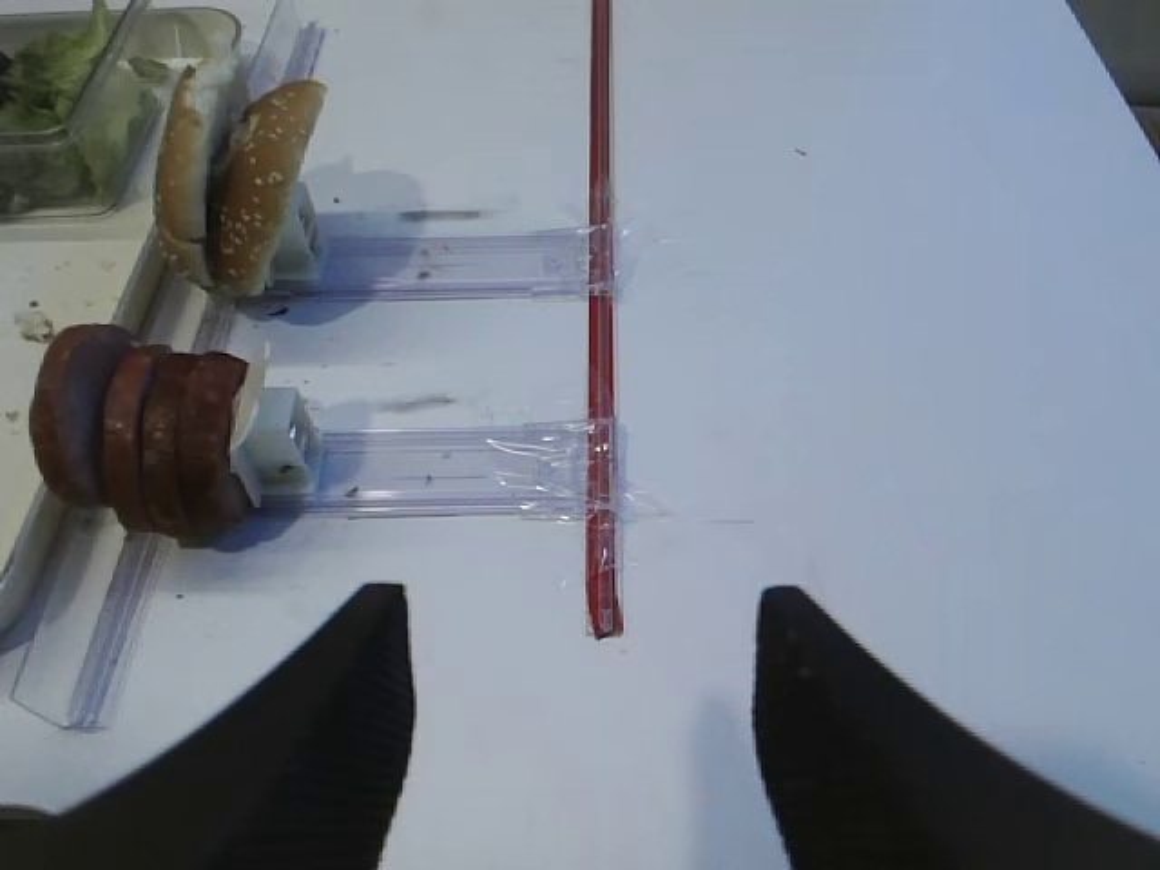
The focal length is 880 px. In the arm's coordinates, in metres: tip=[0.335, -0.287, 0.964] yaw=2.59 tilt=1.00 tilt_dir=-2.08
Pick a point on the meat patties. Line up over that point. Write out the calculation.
Meat patties: at (136, 450)
Spot straight below the gripper: (623, 860)
Offset right in the picture ≈ -0.148 m
Offset up in the picture ≈ 0.109 m
Picture right, in the arm's axes = (cos(yaw), sin(yaw)) = (cos(2.59), sin(2.59)) = (-0.852, 0.524)
Picture up, in the arm's axes = (-sin(yaw), cos(yaw)) = (-0.524, -0.852)
Move = offset right * picture right + offset up * picture up = -0.148 * (-0.852, 0.524) + 0.109 * (-0.524, -0.852) = (0.069, -0.170) m
Goal = tip + move = (0.335, -0.287) + (0.069, -0.170) = (0.404, -0.457) m
Length of the move = sqrt(0.069^2 + (-0.170)^2) = 0.183 m
Lined up before moving (within 0.02 m)? 0.183 >= 0.02, so no
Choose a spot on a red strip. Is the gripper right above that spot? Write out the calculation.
Red strip: at (600, 310)
Spot straight below the gripper: (623, 860)
Offset right in the picture ≈ -0.003 m
Offset up in the picture ≈ 0.213 m
Picture right, in the arm's axes = (cos(yaw), sin(yaw)) = (cos(2.59), sin(2.59)) = (-0.852, 0.524)
Picture up, in the arm's axes = (-sin(yaw), cos(yaw)) = (-0.524, -0.852)
Move = offset right * picture right + offset up * picture up = -0.003 * (-0.852, 0.524) + 0.213 * (-0.524, -0.852) = (-0.109, -0.183) m
Goal = tip + move = (0.335, -0.287) + (-0.109, -0.183) = (0.226, -0.470) m
Length of the move = sqrt((-0.109)^2 + (-0.183)^2) = 0.213 m
Lined up (within 0.02 m)? 0.213 >= 0.02, so no
